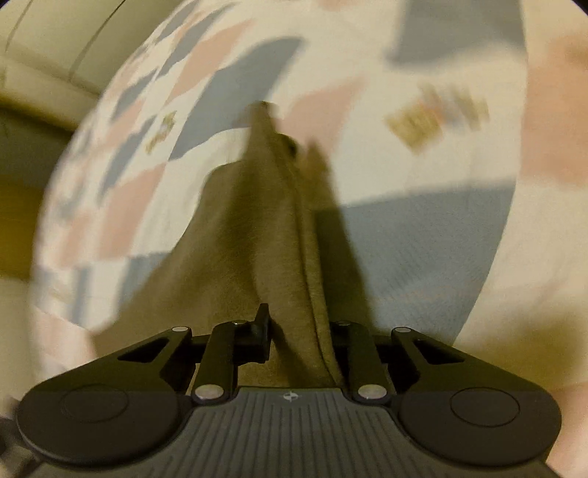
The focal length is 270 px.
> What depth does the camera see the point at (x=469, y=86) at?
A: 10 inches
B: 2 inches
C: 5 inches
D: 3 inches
C
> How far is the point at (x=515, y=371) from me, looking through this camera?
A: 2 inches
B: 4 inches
B
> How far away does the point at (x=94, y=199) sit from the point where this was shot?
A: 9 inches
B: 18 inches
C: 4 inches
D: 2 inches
B
